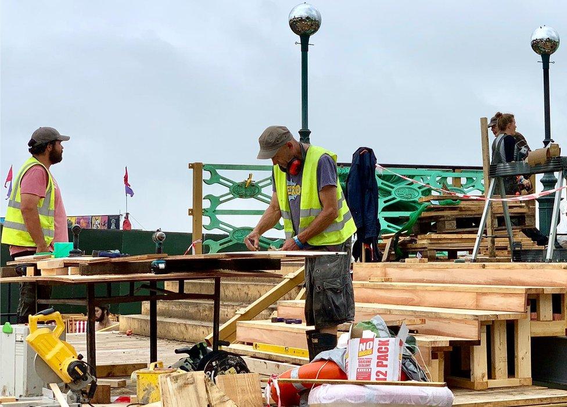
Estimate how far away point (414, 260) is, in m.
10.727
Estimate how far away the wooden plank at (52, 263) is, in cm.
644.9
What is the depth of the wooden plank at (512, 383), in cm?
691.0
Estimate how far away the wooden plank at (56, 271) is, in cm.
638.3
